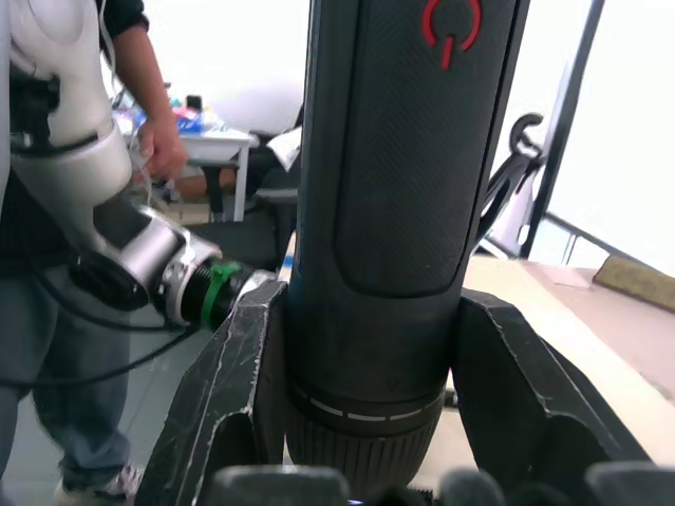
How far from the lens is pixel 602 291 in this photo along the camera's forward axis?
68.8cm

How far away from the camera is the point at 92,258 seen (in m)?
0.285

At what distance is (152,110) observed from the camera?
77.1 centimetres

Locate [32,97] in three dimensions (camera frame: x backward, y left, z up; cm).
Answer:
(-22.4, 16.8, 8.5)

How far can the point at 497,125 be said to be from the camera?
0.230 feet

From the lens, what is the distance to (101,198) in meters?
0.274

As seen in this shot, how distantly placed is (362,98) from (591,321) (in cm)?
61.4

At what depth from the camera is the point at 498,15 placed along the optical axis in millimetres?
62

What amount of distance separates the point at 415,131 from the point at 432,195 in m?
0.011

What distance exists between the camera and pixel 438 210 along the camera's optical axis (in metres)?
0.071

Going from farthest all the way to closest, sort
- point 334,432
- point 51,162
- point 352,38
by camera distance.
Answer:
1. point 51,162
2. point 334,432
3. point 352,38

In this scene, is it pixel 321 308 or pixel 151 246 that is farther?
pixel 151 246

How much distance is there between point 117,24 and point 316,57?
82.9 cm

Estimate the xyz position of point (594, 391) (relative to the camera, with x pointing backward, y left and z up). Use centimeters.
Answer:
(-6.2, -3.9, -2.1)

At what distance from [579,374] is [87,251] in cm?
30.7

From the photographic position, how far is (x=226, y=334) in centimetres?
7.3

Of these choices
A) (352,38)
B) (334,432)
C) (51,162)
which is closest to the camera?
(352,38)

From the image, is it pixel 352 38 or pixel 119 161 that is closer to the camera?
pixel 352 38

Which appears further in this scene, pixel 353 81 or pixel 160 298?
pixel 160 298

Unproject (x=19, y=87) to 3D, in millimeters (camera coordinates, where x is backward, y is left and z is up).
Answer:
(-218, 171, 89)

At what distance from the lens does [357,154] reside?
6.7 cm

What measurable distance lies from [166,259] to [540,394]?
0.291 m

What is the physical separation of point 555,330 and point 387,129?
538 millimetres
